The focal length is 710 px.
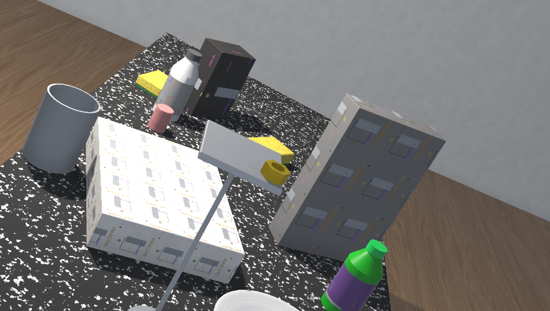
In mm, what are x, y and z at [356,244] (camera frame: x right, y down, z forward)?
(143, 157, 1255)

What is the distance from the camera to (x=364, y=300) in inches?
42.78

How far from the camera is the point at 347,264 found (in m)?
1.078

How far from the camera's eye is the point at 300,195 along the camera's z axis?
1180 millimetres

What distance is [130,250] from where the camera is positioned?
0.957m

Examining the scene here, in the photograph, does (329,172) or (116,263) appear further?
(329,172)

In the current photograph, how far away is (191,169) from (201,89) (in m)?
0.372

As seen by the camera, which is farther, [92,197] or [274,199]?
[274,199]

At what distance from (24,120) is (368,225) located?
6.025ft

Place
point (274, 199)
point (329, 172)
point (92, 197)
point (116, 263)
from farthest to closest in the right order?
point (274, 199) → point (329, 172) → point (92, 197) → point (116, 263)

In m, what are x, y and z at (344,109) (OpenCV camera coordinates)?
(0.111, -0.074, 1.138)

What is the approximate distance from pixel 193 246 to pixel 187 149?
423mm

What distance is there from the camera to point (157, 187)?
3.443 ft

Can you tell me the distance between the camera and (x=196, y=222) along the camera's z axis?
1015 millimetres

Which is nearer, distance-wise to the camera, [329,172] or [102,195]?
[102,195]

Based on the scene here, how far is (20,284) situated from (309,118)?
118.1 centimetres

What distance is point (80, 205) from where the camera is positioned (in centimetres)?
101.6

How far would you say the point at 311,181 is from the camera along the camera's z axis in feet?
3.815

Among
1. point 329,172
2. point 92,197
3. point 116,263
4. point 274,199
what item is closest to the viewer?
point 116,263

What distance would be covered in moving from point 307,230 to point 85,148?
39.1 cm

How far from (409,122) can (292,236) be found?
0.272m

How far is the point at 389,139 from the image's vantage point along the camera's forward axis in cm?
115.5

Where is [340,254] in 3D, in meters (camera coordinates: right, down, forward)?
(0.116, 0.175, 1.256)
